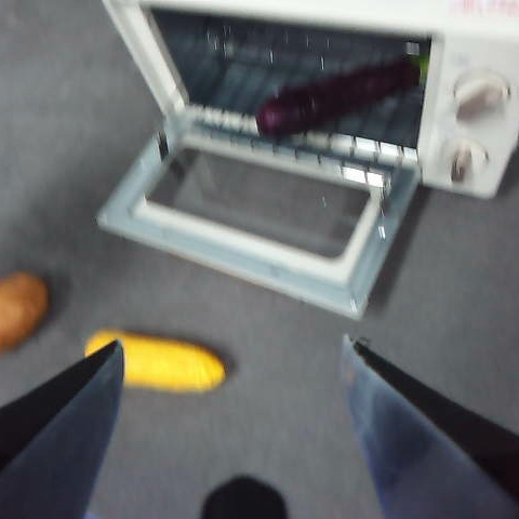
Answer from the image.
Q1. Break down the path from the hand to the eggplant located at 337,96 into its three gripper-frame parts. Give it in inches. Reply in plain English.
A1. 3.5 inches to the right, 1.9 inches up and 13.3 inches forward to reach the eggplant located at 337,96.

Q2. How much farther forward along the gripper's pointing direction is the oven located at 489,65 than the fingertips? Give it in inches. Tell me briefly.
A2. Around 9.3 inches forward.

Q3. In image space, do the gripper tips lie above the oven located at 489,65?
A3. No.

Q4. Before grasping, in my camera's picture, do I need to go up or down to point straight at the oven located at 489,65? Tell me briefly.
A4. Should be up.

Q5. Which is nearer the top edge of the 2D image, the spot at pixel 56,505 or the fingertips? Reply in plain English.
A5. The fingertips are nearer the top of the 2D image than the spot at pixel 56,505.

